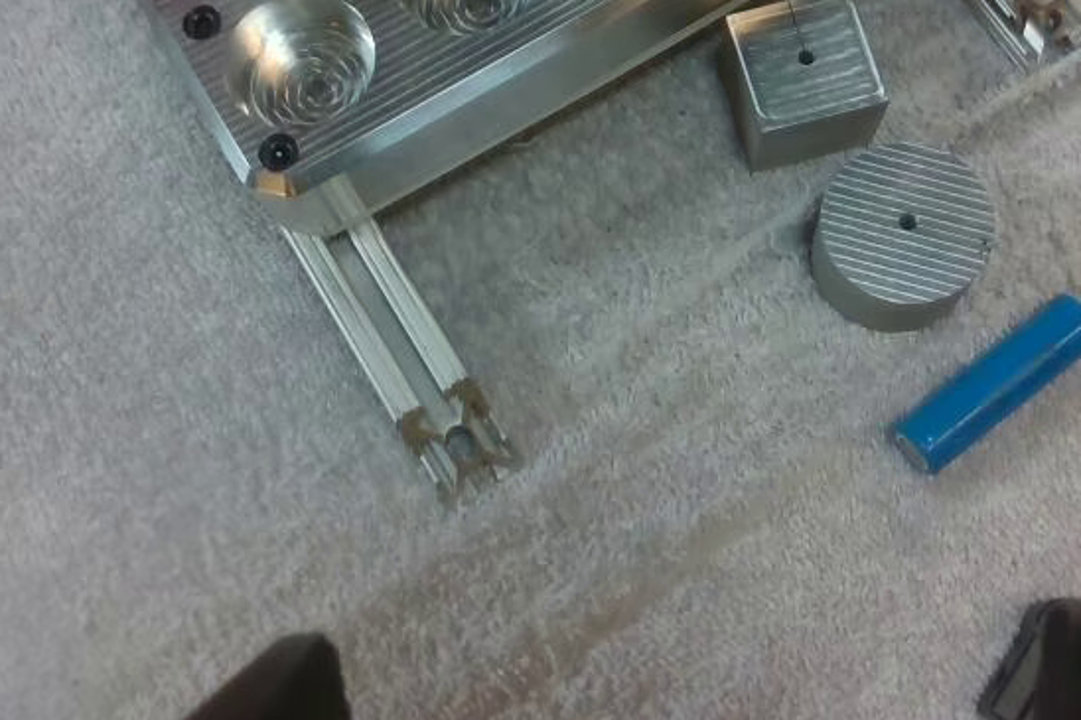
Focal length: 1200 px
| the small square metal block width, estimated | 0.043 meters. |
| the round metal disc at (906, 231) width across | 0.047 meters. |
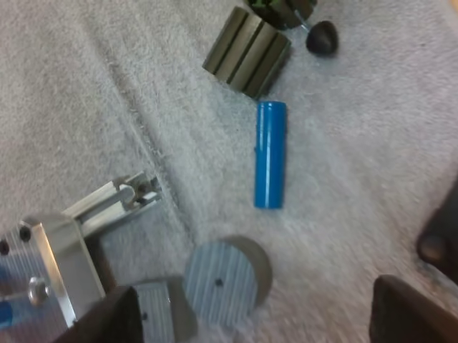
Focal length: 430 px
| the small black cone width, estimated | 0.017 meters. |
